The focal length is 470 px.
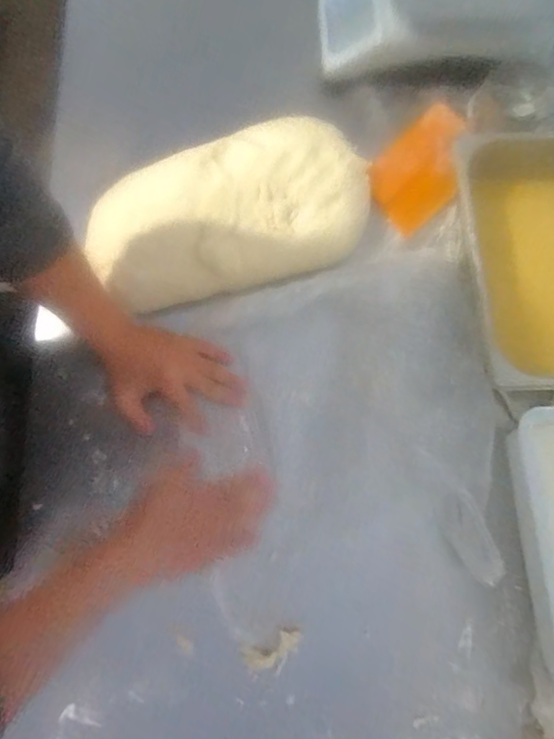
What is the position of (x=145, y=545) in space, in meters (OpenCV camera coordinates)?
(-0.156, 0.201, 0.575)

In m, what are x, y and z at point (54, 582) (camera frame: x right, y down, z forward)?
(-0.245, 0.228, 0.536)

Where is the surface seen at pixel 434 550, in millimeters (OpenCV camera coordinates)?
(181, 205, 594)

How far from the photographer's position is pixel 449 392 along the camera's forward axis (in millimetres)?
589

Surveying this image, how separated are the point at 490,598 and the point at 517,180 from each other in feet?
1.776

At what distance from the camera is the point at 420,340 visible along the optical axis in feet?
1.923

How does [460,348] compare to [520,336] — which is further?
[520,336]

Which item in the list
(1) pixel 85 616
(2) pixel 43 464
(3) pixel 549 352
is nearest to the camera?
(1) pixel 85 616

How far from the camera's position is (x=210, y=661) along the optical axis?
0.574 metres

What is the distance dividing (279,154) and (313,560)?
50.5cm

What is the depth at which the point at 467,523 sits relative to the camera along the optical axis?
0.581 metres

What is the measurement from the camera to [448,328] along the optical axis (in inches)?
22.91

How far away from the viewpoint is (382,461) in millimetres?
593

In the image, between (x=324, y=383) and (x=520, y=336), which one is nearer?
(x=324, y=383)

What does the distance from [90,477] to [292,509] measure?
0.253 metres

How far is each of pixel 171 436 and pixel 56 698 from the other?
0.301 metres

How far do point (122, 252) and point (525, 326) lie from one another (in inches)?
22.15

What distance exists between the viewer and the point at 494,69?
2.068ft

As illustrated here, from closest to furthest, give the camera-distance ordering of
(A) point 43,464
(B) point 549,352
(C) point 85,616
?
(C) point 85,616 < (A) point 43,464 < (B) point 549,352

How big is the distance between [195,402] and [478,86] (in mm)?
601

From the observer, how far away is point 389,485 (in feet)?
1.947

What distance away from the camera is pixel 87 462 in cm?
59.6

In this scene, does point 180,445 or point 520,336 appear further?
point 520,336
